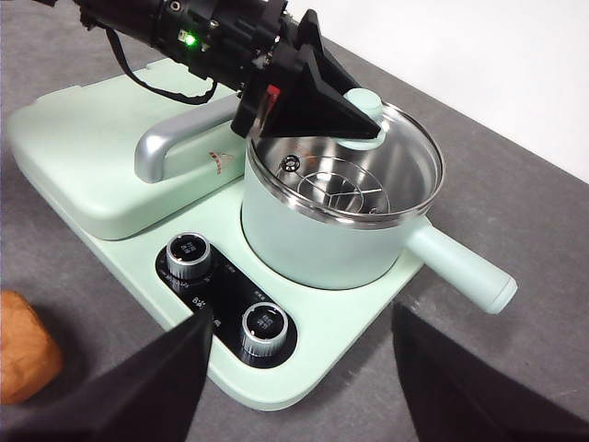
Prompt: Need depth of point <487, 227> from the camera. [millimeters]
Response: 508 millimeters

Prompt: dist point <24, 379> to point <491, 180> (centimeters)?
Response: 55.7 centimeters

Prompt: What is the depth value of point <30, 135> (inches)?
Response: 14.1 inches

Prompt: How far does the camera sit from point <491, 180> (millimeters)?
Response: 570 millimeters

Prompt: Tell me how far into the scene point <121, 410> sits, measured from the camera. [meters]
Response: 0.072 meters

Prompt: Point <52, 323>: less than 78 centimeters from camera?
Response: Yes

